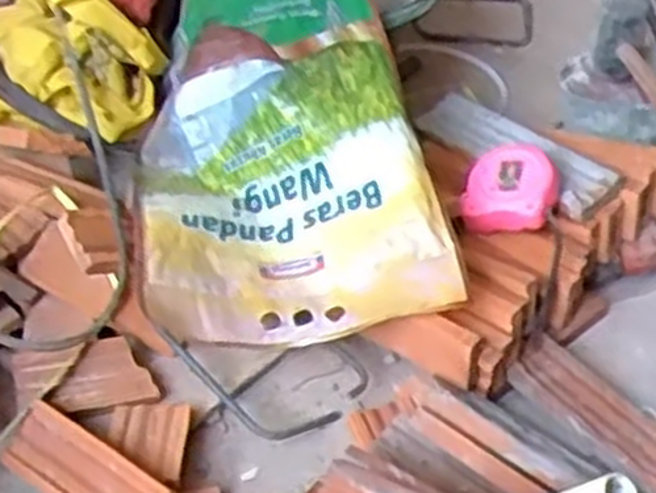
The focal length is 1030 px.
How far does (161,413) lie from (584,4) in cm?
89.6

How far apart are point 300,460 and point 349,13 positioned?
46.7 centimetres

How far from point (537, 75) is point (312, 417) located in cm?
59.8

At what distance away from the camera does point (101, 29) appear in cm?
102.6

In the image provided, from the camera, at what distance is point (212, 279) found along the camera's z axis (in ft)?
2.989

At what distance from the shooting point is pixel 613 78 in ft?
3.965

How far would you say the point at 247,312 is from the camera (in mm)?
899

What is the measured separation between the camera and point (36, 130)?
100.7 cm

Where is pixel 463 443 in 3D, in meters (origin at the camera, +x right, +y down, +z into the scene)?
(0.111, 0.162, 0.837)

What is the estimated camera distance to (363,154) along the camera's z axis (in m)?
0.928

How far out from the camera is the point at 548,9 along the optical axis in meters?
1.422

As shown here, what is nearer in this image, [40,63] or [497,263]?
[497,263]

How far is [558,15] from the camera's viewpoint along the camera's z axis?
4.663 ft

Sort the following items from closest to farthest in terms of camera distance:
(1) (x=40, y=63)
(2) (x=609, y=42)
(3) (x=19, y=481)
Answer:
1. (3) (x=19, y=481)
2. (1) (x=40, y=63)
3. (2) (x=609, y=42)

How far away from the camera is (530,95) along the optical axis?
127.7cm

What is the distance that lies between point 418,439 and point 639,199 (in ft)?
1.129

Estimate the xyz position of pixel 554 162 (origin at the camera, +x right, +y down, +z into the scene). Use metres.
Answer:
(0.220, -0.082, 1.003)

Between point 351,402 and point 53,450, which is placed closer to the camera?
point 53,450

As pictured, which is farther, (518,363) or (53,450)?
(518,363)

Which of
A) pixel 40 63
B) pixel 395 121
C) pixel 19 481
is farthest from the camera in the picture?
pixel 40 63

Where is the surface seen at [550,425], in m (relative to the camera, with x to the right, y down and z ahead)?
(0.199, 0.161, 0.917)

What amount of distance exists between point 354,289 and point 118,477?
0.254m

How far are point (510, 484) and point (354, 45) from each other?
43.4 cm
